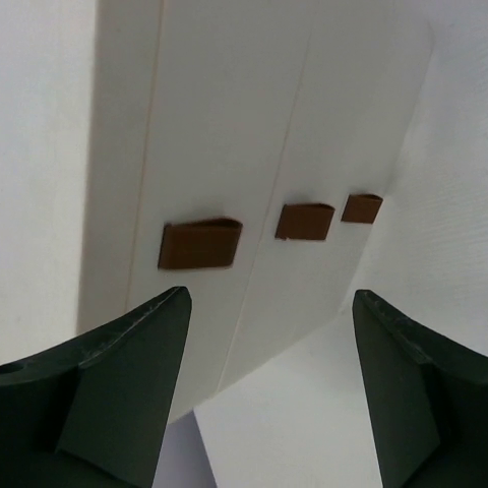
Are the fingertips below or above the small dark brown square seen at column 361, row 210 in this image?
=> In the image, the fingertips are below the small dark brown square seen at column 361, row 210.
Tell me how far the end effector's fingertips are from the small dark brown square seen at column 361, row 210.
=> The gap from the gripper tips to the small dark brown square seen at column 361, row 210 is around 16.4 centimeters.
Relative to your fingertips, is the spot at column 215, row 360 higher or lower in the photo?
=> The spot at column 215, row 360 is lower in the photo.
